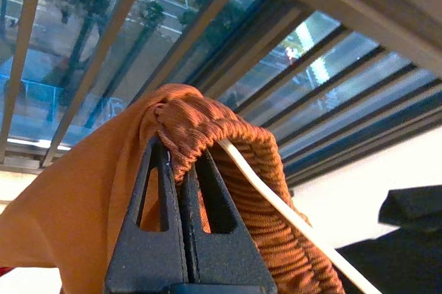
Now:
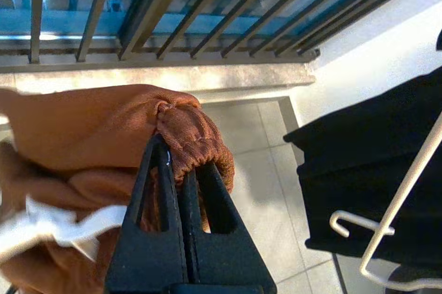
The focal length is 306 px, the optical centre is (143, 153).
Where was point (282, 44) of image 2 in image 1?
hidden
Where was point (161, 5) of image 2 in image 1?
hidden
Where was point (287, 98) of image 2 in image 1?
hidden
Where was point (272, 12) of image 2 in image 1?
hidden
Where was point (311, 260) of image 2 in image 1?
out of view
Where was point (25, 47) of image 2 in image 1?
[39, 153]
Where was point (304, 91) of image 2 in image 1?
hidden
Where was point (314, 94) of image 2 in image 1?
hidden
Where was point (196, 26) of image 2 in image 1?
hidden
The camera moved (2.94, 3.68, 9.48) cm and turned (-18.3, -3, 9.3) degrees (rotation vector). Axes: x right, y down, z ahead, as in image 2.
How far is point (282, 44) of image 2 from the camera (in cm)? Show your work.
Same point in image 1: hidden, so can't triangulate
Depth by eye ≈ 120.1 cm
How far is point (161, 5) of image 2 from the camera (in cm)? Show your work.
Same point in image 1: hidden, so can't triangulate
Depth by eye ≈ 80.2 cm
